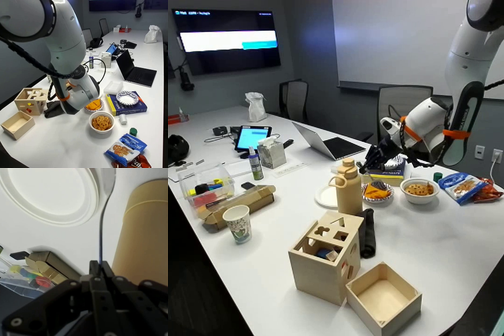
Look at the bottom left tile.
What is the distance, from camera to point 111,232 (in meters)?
0.405

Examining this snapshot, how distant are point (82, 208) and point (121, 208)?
7.7 cm

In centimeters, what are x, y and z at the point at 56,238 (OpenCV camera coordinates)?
(-8.3, -4.0, 51.1)

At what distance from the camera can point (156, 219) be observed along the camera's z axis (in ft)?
0.753

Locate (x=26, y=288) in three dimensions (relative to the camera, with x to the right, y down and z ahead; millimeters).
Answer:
(-322, 204, 926)

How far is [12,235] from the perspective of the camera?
58.1 cm

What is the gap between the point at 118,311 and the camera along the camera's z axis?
99 mm

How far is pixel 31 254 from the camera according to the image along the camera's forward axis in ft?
2.161

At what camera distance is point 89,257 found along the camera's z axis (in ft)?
1.796

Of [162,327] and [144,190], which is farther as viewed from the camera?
[144,190]

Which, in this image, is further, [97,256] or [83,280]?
[97,256]

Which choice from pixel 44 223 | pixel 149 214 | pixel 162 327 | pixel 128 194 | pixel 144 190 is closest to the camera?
pixel 162 327

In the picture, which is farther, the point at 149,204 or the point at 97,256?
the point at 97,256

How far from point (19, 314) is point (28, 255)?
2.067ft

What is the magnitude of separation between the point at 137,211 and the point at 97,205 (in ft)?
0.313

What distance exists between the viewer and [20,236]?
570 millimetres

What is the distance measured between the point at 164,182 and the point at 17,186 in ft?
0.918

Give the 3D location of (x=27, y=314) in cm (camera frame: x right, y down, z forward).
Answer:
(-3.0, 3.3, 8.7)

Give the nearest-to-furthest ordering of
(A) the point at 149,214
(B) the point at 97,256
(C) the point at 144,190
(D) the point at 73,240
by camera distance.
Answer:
(A) the point at 149,214 → (C) the point at 144,190 → (D) the point at 73,240 → (B) the point at 97,256

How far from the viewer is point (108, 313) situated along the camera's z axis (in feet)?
0.283

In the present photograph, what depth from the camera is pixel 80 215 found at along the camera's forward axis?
0.367 meters

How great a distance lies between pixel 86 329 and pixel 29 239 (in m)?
0.526

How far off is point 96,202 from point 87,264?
1.042ft
